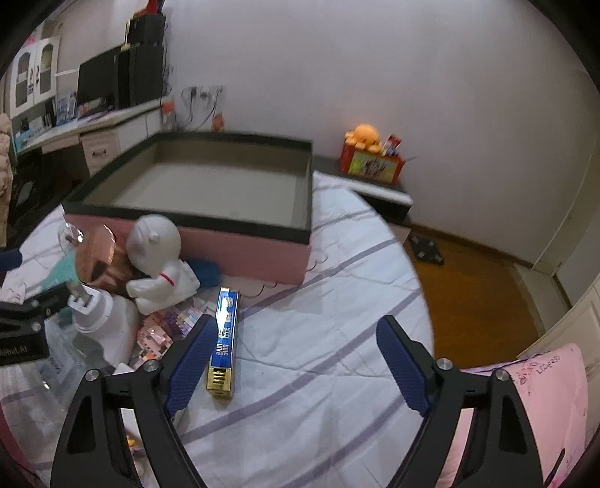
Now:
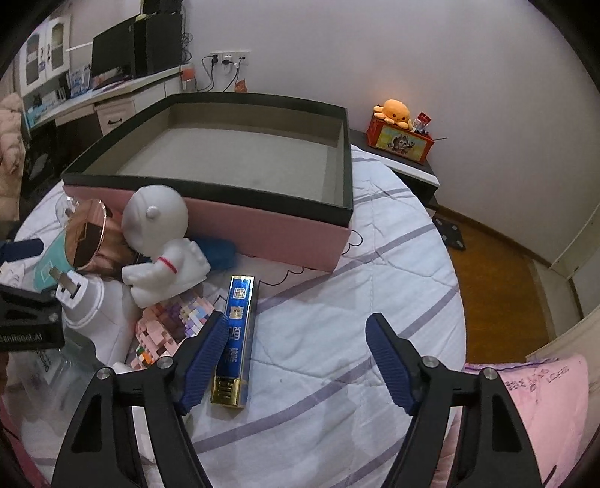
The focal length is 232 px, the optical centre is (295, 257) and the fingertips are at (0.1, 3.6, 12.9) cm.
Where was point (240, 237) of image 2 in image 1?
[223, 258]
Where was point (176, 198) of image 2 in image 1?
[171, 226]
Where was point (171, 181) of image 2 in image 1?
[163, 212]
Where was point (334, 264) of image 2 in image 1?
[301, 278]
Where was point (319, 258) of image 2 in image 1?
[289, 274]
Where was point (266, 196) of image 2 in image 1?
[243, 223]
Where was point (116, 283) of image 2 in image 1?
[119, 296]
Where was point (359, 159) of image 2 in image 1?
[325, 187]
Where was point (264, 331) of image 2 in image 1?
[246, 334]
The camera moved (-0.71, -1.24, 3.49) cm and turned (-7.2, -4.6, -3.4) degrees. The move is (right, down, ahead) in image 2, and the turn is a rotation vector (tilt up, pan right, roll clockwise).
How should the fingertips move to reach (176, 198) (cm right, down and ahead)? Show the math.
In image 1: (171, 226)
Lens distortion: too large to triangulate
Depth by eye ≈ 11.7 cm
Right of the camera ≈ -6.8 cm
Down from the camera ≈ -3.4 cm
Offset = (right, down, depth) - fingertips = (-6.8, -3.4, 11.7) - (0.1, 3.6, 12.9) = (-6.9, -7.0, -1.2) cm
Between the fingers? no
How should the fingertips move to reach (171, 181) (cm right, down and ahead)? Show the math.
In image 1: (163, 212)
Lens distortion: too large to triangulate
Depth by eye ≈ 13.0 cm
Right of the camera ≈ -8.1 cm
Down from the camera ≈ -4.9 cm
Offset = (right, down, depth) - fingertips = (-8.1, -4.9, 13.0) - (0.1, 3.6, 12.9) = (-8.2, -8.5, 0.1) cm
Between the fingers? no
